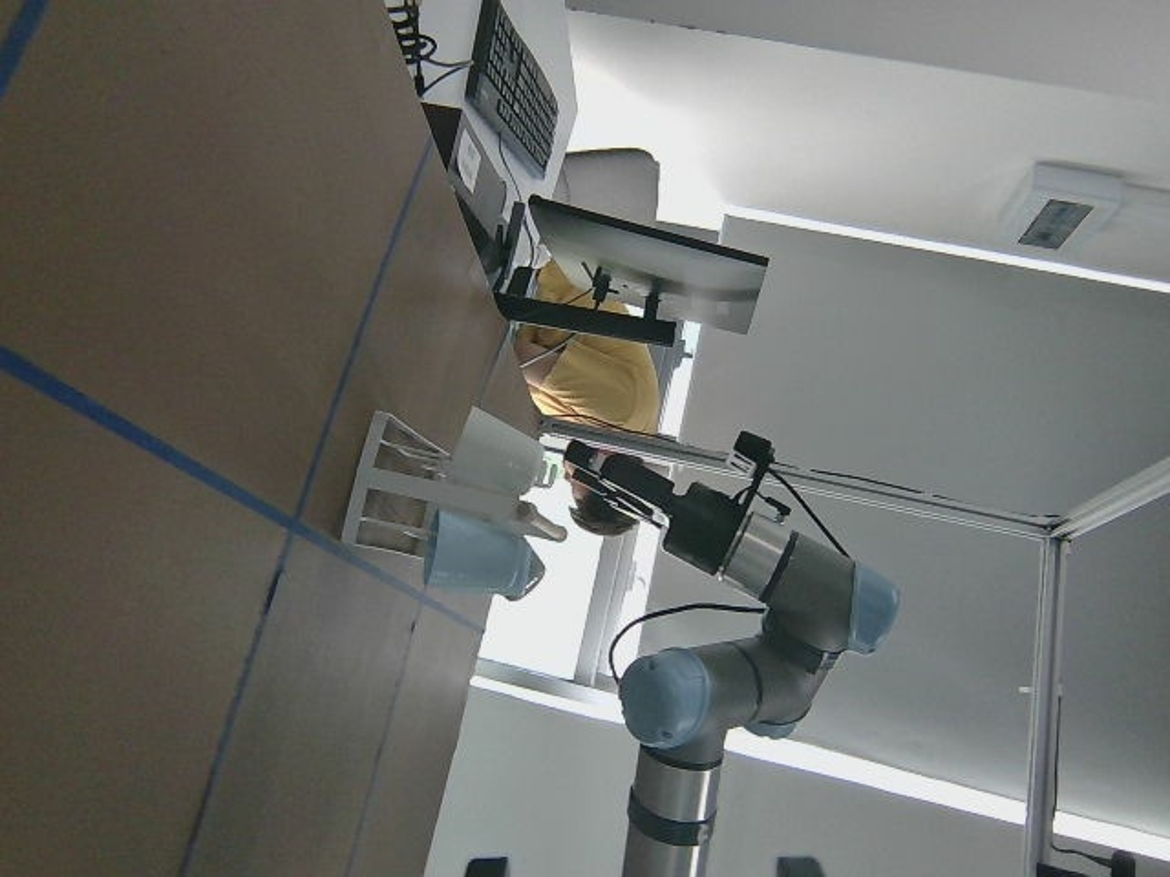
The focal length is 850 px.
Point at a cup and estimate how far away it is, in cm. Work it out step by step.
Pixel: (472, 556)
Endpoints: (478, 591), (493, 525)
Apparent size = √((493 - 478)² + (591 - 525)²) = 68 px
Real size ≈ 6.7 cm
Distance = focal length · real size / apparent size = 850 · 6.7 / 68 = 83.8 cm
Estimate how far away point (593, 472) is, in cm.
80.9
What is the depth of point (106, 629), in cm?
51.1
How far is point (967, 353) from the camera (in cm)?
281.3
